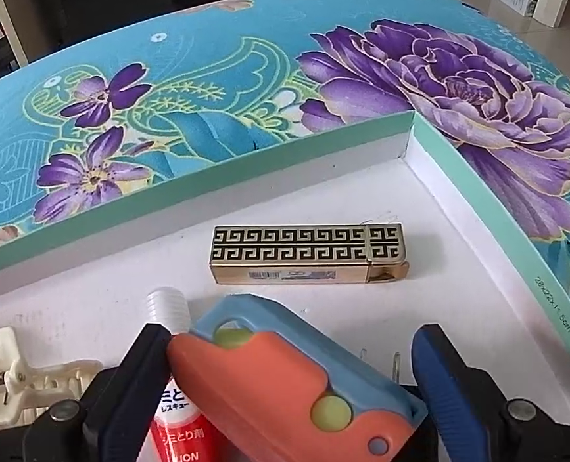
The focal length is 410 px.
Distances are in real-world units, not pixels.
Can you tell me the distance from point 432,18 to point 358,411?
33.3 centimetres

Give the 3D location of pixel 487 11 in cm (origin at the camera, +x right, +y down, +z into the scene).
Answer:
(78.9, -85.6, 125.7)

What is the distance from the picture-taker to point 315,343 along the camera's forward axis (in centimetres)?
10.6

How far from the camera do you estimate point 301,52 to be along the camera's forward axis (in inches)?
10.42

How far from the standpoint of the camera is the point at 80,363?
131mm

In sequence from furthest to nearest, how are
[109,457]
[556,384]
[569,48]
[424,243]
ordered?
1. [569,48]
2. [424,243]
3. [556,384]
4. [109,457]

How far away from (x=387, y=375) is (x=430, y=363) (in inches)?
2.06

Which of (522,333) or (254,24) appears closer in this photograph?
(522,333)

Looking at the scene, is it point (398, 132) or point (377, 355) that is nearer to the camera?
point (377, 355)

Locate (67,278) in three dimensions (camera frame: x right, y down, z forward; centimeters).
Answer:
(-10.6, 2.3, 17.5)

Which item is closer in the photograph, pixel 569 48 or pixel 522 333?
pixel 522 333

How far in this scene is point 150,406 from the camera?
0.312 feet

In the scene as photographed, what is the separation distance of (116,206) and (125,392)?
0.103m

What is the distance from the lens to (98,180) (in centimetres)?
21.3

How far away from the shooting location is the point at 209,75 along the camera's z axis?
0.256 metres

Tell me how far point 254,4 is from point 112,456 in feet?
1.108

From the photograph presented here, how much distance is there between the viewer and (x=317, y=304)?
0.541 feet

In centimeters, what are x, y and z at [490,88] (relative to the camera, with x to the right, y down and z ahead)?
(14.3, -9.9, 24.2)

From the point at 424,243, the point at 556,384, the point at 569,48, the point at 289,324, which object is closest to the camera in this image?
the point at 289,324

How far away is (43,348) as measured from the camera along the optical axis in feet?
0.509

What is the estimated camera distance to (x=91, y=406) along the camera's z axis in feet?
0.254

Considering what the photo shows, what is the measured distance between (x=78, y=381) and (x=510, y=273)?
0.179m

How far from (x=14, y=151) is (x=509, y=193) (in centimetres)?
31.1
